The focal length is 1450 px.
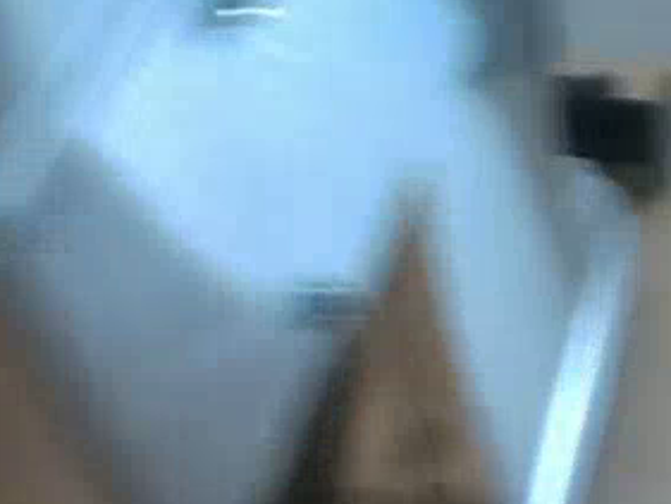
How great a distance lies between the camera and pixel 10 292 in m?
0.188

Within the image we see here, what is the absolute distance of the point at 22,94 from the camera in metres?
0.197

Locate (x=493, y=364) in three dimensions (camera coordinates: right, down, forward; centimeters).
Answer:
(4.5, 3.2, 41.1)

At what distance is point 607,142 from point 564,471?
0.182m

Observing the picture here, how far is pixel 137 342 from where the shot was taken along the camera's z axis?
0.713 feet

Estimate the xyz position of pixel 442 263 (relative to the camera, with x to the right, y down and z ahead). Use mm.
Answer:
(27, 3, 361)

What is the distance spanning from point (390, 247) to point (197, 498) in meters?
0.115

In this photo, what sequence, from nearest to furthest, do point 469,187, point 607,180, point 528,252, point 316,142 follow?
point 316,142 < point 469,187 < point 528,252 < point 607,180

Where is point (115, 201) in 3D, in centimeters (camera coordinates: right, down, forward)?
(-3.0, -0.7, 20.8)

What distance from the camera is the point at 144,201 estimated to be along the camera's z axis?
215 millimetres

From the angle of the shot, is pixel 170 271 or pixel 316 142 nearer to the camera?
pixel 170 271

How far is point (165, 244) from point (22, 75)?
0.118 feet

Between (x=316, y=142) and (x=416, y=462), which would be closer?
(x=316, y=142)

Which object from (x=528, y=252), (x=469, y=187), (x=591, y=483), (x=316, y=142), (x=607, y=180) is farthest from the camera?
(x=607, y=180)

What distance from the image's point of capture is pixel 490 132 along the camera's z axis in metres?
0.399

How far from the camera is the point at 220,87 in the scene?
0.235 m

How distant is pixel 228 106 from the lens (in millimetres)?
238

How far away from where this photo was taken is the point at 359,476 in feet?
1.347

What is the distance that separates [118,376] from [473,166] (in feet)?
0.618

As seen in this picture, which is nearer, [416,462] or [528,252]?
[416,462]

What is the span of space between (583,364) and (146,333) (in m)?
0.311

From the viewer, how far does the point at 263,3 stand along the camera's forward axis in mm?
248

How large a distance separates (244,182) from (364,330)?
0.130 m
